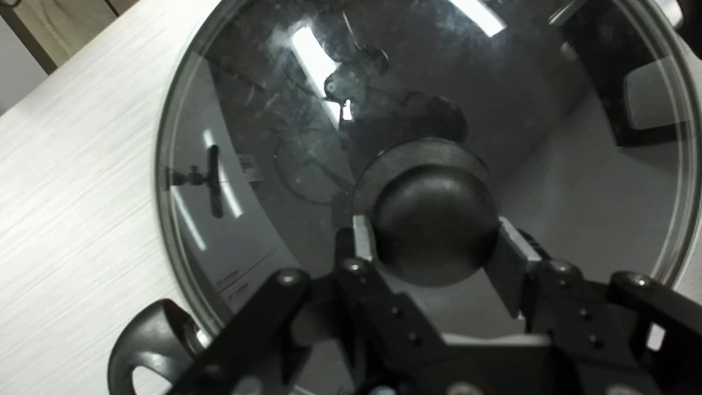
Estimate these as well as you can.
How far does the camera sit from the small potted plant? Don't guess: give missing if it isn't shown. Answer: missing
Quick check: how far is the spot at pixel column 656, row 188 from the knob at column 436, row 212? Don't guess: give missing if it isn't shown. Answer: Roughly 129 mm.
